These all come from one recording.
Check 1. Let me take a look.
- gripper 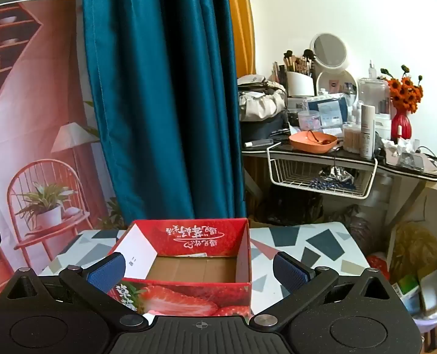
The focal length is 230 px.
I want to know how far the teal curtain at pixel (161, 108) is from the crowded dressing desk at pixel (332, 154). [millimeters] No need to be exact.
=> 502
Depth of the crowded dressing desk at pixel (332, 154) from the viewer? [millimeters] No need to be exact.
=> 619
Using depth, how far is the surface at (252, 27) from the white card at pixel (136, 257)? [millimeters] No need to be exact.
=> 1093
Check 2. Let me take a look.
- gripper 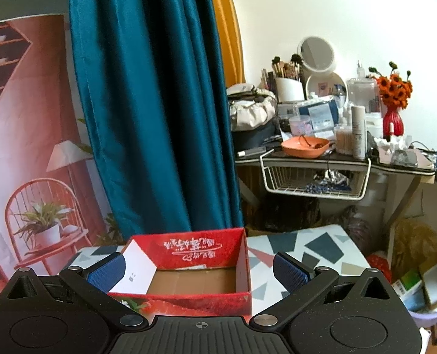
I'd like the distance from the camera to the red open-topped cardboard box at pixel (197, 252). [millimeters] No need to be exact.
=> 567
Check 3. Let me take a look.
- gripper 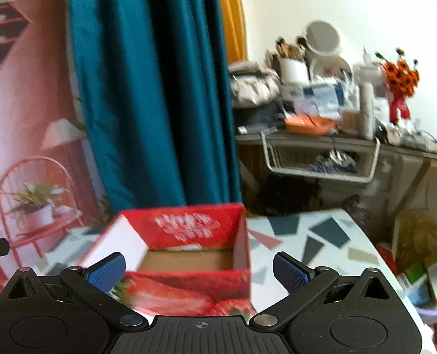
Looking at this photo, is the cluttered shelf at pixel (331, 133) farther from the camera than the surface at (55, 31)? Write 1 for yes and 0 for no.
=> 0
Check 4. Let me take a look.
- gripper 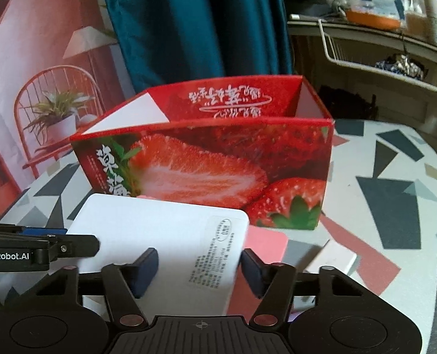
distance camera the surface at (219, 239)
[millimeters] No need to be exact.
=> 144
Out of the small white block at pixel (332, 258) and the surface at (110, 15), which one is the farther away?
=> surface at (110, 15)
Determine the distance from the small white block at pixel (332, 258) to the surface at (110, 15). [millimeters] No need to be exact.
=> 632
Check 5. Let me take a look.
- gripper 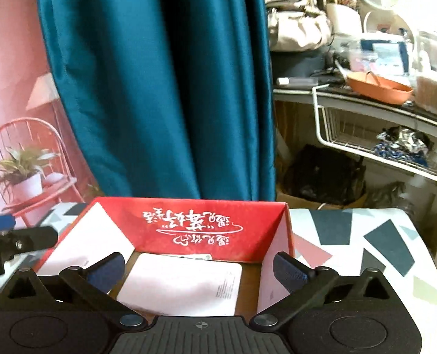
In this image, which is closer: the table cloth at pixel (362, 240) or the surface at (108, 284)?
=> surface at (108, 284)
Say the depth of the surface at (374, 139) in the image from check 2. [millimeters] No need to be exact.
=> 651
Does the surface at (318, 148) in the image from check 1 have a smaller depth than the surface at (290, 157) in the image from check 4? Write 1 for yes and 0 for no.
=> 0
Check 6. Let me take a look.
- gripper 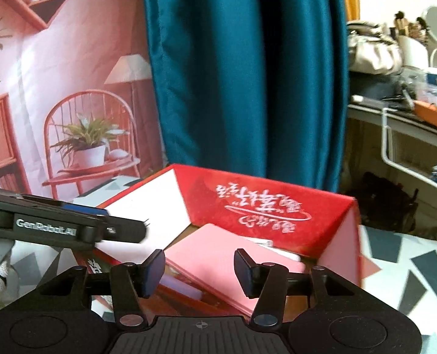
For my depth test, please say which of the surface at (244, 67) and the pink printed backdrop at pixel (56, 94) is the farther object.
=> pink printed backdrop at pixel (56, 94)
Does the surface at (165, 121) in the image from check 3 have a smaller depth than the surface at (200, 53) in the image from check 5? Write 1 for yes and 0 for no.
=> 0
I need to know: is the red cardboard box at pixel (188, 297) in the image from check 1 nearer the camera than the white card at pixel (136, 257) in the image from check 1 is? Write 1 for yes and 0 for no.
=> 1
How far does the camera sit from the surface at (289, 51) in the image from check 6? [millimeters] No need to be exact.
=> 375
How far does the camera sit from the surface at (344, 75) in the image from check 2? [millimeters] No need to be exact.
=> 865
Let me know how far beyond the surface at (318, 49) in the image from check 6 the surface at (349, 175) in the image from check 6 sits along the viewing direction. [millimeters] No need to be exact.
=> 452
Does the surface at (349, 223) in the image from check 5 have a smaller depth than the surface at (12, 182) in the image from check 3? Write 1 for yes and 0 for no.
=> 1
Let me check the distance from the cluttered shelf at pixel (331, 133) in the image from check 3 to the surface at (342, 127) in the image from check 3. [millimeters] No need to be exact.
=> 65
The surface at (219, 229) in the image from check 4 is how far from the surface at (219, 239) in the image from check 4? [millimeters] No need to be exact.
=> 8
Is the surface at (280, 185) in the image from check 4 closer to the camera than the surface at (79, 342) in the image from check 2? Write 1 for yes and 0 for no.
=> 0
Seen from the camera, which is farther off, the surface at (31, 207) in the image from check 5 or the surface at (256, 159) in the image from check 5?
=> surface at (31, 207) in the image from check 5
